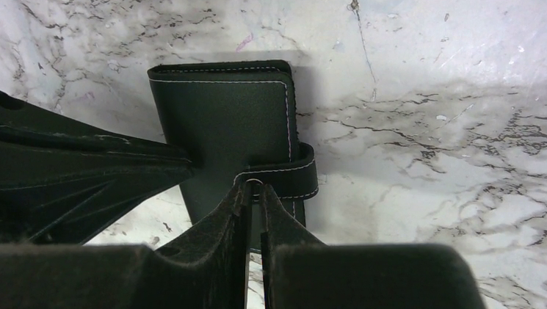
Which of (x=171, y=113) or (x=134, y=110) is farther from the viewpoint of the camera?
(x=134, y=110)

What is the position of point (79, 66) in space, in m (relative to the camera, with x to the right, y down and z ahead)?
(-0.115, -0.052, 0.184)

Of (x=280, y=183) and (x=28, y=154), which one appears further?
(x=280, y=183)

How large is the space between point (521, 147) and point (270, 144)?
0.335 feet

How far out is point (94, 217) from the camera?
0.517ft

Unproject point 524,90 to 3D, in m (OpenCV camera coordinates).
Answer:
(0.092, -0.023, 0.117)

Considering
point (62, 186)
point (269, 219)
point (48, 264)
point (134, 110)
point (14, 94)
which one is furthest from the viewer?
point (14, 94)

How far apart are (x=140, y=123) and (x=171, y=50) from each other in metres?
0.056

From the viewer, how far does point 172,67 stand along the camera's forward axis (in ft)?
0.525

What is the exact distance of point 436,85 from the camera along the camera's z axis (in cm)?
12.6

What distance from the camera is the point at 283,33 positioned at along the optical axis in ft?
0.443

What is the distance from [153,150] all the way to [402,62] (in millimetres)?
118

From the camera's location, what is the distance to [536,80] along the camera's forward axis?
0.376ft

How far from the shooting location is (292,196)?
0.153 meters

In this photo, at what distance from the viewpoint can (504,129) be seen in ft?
0.414

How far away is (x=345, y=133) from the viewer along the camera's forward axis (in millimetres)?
149

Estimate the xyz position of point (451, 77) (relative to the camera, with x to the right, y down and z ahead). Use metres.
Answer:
(0.068, -0.030, 0.123)

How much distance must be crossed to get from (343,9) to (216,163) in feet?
0.308

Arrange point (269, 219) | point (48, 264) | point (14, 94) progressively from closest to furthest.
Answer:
point (48, 264) < point (269, 219) < point (14, 94)

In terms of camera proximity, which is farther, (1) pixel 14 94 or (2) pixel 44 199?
(1) pixel 14 94

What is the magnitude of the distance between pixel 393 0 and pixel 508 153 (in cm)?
7.7

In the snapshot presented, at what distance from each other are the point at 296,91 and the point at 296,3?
37mm

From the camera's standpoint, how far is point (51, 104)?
0.688 feet
